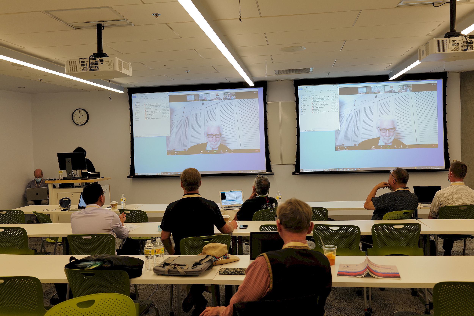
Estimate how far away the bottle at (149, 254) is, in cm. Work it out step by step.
Endpoints: (149, 239), (149, 270)
Actual size ≈ 20.9 cm
Size in the image = 270 - 239 = 31 px
Focal length ≈ 460 px
Distance = focal length * actual size / size in the image = 460 * 20.9 / 31 = 310.1 cm
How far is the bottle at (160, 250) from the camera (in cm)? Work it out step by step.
Endpoints: (158, 238), (159, 264)
Actual size ≈ 17.9 cm
Size in the image = sqrt((159 - 158)^2 + (264 - 238)^2) = 26 px
Distance = focal length * actual size / size in the image = 460 * 17.9 / 26 = 316.7 cm
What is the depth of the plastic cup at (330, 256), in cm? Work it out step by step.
Endpoints: (330, 245), (330, 265)
Actual size ≈ 13.8 cm
Size in the image = 265 - 245 = 20 px
Distance = focal length * actual size / size in the image = 460 * 13.8 / 20 = 317.4 cm
